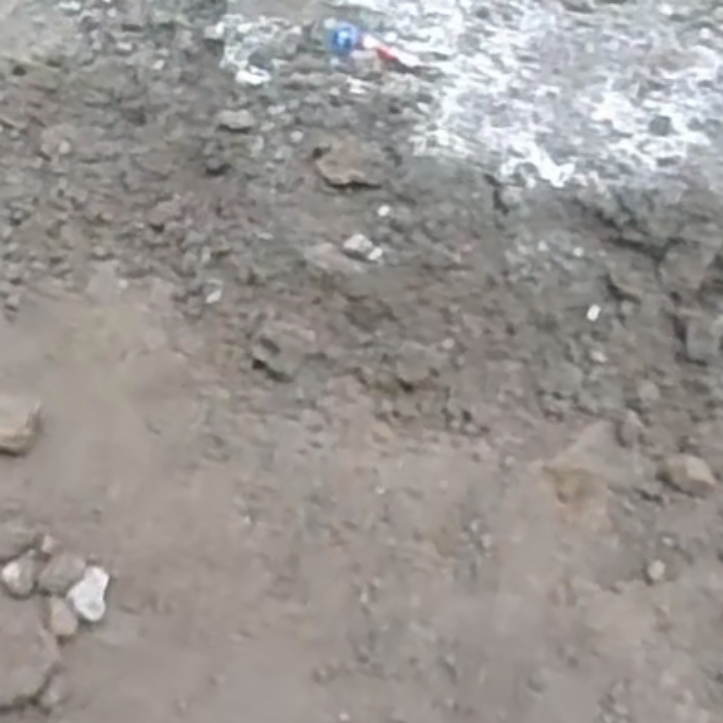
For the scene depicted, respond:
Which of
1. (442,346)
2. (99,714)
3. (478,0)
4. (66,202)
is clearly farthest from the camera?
(478,0)

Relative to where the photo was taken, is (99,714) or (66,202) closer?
(99,714)

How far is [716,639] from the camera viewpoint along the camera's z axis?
1.822 meters

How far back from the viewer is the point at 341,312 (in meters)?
2.008

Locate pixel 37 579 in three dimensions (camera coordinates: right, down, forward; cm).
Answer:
(-45.3, 30.5, 165.7)

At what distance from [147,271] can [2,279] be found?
0.259m

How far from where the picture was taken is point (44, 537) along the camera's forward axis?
1.704 metres

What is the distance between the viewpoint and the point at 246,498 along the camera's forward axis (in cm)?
182.7

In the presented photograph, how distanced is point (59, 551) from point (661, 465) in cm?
96.6

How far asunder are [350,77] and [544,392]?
704mm

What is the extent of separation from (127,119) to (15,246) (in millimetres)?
367

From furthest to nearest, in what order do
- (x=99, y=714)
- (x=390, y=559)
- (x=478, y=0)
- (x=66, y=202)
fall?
(x=478, y=0), (x=66, y=202), (x=390, y=559), (x=99, y=714)

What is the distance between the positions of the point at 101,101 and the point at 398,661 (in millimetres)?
1299

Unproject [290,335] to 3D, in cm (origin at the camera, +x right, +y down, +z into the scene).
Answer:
(-12.0, -4.3, 199.5)

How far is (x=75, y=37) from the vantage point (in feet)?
8.445

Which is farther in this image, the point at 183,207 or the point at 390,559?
the point at 183,207

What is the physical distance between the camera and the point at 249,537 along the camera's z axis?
1.785 m

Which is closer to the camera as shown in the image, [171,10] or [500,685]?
[500,685]

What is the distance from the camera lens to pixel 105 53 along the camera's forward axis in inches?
99.93

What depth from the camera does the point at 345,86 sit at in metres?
2.207

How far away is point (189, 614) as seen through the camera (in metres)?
1.689

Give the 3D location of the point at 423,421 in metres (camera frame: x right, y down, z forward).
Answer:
(0.101, 0.098, 1.968)

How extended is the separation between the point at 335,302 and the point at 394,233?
0.509ft
